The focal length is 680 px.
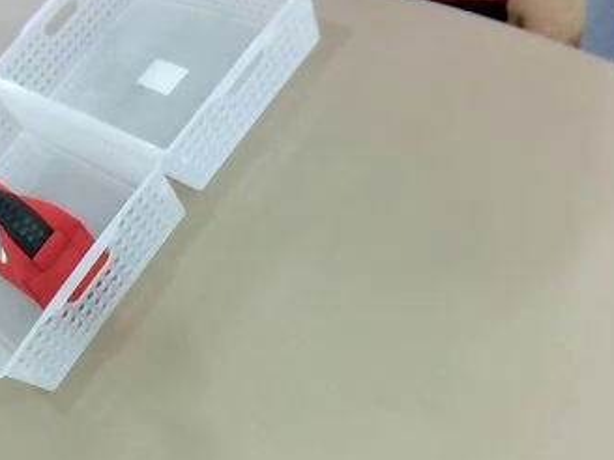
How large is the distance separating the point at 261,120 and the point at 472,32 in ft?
0.687

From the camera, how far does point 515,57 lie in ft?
1.863

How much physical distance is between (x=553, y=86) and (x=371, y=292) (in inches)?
9.30

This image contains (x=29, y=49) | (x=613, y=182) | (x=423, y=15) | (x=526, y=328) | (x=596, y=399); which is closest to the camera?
(x=596, y=399)

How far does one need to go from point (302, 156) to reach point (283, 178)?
0.084 feet

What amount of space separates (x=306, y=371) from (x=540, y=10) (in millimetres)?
467

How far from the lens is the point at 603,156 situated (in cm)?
49.9

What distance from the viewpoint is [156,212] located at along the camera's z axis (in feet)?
1.776

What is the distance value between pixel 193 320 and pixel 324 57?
27.6cm

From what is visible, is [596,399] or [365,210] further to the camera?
[365,210]

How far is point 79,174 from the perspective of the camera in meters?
0.641

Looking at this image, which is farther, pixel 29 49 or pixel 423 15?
pixel 29 49

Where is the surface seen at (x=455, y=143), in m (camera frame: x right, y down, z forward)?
(0.121, -0.071, 0.541)

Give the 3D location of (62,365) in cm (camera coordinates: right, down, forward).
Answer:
(-19.9, 10.9, 52.3)

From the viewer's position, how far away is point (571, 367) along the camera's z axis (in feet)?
1.405

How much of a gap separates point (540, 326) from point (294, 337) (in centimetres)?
17.7

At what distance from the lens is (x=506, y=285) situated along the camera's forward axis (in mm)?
470

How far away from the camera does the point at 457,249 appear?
49.4 centimetres

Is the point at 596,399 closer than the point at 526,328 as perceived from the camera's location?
Yes

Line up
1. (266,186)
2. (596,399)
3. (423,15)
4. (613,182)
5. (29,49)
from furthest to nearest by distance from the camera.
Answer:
(29,49)
(423,15)
(266,186)
(613,182)
(596,399)

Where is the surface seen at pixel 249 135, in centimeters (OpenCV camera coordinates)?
(-5.0, -8.5, 60.3)

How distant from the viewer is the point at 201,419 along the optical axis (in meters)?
0.482

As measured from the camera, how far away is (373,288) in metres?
0.498
